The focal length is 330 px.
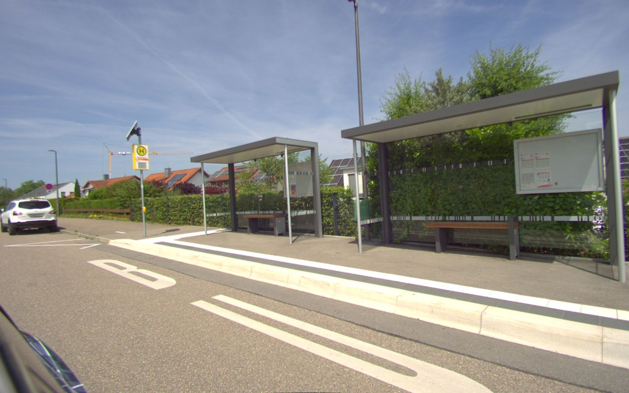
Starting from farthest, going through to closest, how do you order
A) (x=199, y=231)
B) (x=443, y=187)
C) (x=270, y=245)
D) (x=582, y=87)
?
(x=199, y=231)
(x=270, y=245)
(x=443, y=187)
(x=582, y=87)

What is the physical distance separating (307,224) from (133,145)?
21.1 feet

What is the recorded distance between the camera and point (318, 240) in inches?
343

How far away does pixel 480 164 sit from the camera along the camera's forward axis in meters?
6.43

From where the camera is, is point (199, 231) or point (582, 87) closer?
point (582, 87)

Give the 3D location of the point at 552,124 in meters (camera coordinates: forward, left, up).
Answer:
(5.68, -4.22, 1.19)

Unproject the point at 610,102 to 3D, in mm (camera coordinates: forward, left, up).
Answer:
(5004, -4610, 1389)

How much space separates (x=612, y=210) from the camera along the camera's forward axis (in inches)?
200

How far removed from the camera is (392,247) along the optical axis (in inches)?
288

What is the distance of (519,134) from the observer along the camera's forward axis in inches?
238

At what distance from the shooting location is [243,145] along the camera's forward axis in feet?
28.6

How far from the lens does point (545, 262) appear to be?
545 centimetres

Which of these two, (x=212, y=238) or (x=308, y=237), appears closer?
(x=308, y=237)

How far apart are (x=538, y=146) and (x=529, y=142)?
0.16 metres

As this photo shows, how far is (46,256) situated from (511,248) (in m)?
11.5

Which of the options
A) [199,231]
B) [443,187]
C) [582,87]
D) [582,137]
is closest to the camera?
[582,87]

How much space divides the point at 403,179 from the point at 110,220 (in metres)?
20.9

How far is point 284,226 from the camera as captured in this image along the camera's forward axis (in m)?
9.95

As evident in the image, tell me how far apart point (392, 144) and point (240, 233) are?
6.10m

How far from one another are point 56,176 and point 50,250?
1032 inches

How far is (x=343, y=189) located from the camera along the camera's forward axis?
9.84 m

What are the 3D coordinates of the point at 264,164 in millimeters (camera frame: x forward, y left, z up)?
(12677, 1742, 1181)

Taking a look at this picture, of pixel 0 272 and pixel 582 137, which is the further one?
pixel 0 272
